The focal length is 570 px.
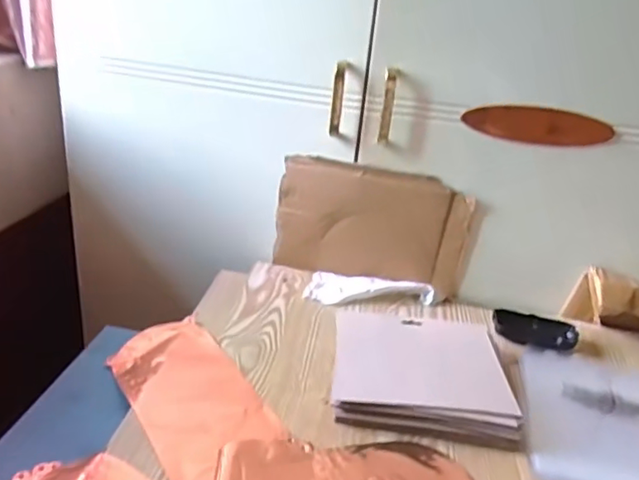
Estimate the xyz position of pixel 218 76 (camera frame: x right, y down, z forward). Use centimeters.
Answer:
(-15.5, -25.2, 88.2)

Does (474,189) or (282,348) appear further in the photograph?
(474,189)

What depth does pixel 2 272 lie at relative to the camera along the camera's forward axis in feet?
3.74

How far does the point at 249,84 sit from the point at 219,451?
0.55 meters

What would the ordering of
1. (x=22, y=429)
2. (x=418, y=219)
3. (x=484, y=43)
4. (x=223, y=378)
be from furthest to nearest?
(x=484, y=43)
(x=418, y=219)
(x=223, y=378)
(x=22, y=429)

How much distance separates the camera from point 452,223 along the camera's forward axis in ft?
2.74

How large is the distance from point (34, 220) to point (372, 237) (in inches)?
28.74

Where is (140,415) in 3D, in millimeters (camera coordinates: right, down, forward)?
(-187, 183, 597)

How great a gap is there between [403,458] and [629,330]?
45.7 cm

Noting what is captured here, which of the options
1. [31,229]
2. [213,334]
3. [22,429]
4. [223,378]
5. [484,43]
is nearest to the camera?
[22,429]

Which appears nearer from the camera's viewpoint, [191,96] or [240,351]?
[240,351]

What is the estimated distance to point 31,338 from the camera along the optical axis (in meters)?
1.22

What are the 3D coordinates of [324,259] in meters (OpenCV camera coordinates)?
(0.007, 0.030, 0.893)

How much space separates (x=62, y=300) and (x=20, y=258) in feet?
0.47

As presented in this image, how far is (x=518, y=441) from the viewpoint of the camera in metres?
0.59

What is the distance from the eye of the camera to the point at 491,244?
2.812 feet

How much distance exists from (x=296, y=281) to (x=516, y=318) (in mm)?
325

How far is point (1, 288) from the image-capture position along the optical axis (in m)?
1.15

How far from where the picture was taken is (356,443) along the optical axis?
0.59m

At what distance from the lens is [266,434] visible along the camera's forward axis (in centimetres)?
57.6

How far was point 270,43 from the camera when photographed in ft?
2.81

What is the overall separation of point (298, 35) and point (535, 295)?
530mm

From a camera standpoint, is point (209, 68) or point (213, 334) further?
point (209, 68)
